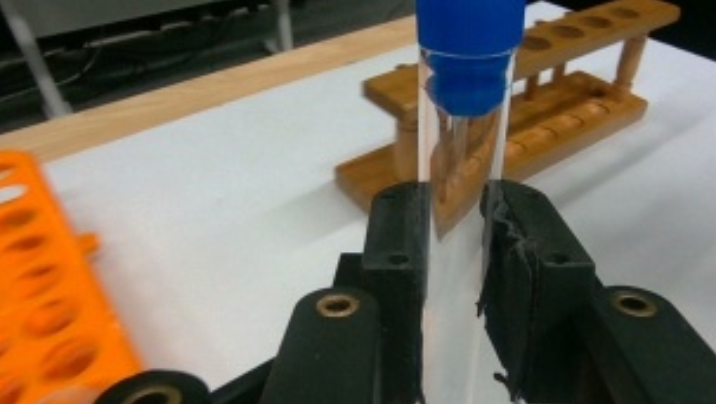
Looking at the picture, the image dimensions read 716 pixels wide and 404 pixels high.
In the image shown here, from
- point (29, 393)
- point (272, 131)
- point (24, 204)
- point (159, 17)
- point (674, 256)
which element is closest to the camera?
point (29, 393)

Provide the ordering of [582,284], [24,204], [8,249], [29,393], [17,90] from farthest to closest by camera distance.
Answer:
1. [17,90]
2. [24,204]
3. [8,249]
4. [29,393]
5. [582,284]

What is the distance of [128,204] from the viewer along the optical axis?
32.1cm

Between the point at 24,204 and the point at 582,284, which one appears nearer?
the point at 582,284

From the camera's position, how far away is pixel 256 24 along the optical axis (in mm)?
2193

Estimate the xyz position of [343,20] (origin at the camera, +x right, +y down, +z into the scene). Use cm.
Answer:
(-5.6, -78.1, 222.8)

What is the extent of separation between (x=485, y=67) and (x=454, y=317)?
44 mm

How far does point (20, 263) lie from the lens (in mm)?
219

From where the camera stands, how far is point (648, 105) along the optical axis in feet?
1.305

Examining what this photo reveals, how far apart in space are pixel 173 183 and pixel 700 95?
16.45 inches

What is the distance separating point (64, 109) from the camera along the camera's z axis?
1593 mm

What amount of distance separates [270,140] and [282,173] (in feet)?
0.139

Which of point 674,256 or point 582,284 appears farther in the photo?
point 674,256

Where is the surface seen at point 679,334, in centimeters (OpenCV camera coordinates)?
(4.1, 1.7, 6.1)

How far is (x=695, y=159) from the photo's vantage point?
338 millimetres

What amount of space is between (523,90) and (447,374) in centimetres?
34.2

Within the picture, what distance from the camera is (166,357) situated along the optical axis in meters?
0.236

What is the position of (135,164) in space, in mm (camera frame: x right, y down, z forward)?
(-146, -25, 354)

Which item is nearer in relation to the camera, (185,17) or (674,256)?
(674,256)

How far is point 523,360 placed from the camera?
3.03 inches

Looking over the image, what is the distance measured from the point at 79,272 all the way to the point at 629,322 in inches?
8.17

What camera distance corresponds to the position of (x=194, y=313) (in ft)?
0.839
